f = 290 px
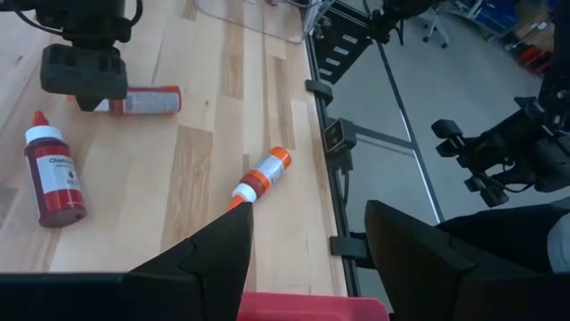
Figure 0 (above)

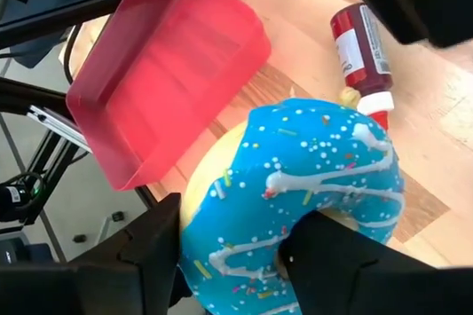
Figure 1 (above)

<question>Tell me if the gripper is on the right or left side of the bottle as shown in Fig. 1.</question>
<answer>left</answer>
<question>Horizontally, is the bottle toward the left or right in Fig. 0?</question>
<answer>left</answer>
